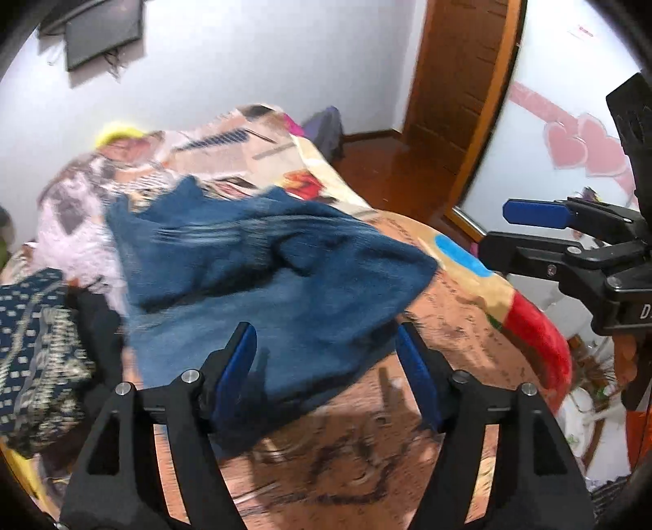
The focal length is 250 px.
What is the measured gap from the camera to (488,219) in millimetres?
1044

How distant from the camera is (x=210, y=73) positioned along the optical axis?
2.884 ft

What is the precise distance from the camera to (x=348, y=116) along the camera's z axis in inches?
63.58

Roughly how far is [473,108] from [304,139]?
4.679ft

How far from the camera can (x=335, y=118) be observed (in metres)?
1.232

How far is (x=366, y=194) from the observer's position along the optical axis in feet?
4.304

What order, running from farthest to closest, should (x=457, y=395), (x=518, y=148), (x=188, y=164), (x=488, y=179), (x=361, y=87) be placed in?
(x=361, y=87)
(x=488, y=179)
(x=518, y=148)
(x=188, y=164)
(x=457, y=395)

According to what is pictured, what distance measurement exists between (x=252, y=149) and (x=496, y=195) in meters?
1.061

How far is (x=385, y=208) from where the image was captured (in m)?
1.236

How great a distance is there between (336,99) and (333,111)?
36.4cm

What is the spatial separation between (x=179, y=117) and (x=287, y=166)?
0.938 meters

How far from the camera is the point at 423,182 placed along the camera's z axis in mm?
1456

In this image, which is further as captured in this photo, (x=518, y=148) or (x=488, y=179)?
(x=488, y=179)

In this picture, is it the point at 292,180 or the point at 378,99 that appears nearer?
the point at 292,180

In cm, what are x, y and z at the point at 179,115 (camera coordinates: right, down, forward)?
(-74.7, -74.4, 93.8)

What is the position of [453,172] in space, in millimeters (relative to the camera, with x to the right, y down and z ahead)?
(957, -692, 1638)

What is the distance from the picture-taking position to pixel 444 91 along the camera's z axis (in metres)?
1.356

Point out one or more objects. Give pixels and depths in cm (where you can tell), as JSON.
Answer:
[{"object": "wooden door", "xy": [457, 82], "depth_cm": 123.6}, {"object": "pale patterned cloth", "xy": [78, 228]}]
